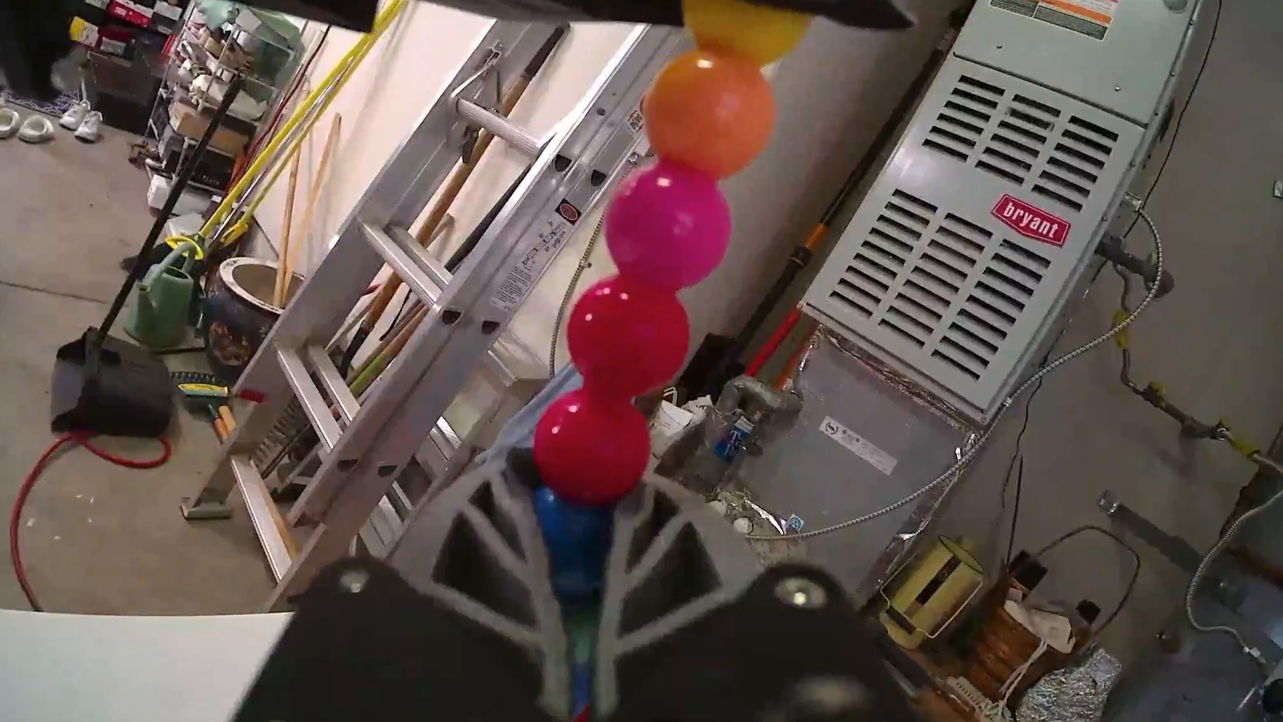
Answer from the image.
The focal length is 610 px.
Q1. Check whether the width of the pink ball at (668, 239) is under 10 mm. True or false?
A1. False

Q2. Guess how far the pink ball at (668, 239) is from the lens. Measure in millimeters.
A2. I'd say 100 mm.

